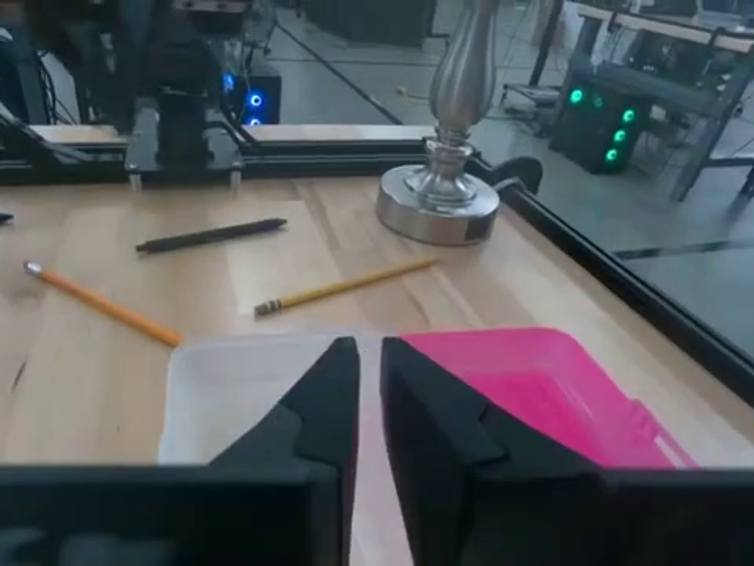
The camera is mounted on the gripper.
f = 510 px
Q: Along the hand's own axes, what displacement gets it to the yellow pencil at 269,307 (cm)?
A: left by 5.6 centimeters, then down by 10.5 centimeters, then forward by 26.8 centimeters
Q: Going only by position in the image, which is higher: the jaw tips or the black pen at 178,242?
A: the black pen at 178,242
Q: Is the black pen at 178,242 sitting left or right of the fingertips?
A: left
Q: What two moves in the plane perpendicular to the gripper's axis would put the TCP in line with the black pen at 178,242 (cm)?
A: left by 14.5 centimeters, then down by 7.6 centimeters
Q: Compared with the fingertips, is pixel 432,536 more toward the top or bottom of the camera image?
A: bottom
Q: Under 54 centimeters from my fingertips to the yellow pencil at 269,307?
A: yes
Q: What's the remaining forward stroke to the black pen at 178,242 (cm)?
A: ~34.5 centimeters
